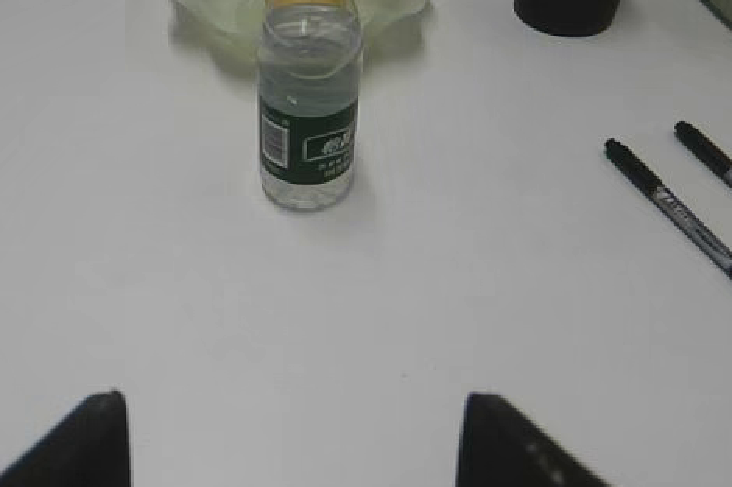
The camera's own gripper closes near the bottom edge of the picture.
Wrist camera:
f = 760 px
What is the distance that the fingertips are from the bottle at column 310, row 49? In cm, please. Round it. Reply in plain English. Distance from the fingertips to the bottle at column 310, row 49: 30cm.
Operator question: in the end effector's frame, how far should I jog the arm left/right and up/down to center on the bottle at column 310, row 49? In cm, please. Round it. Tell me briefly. Shift 1cm right and 3cm up.
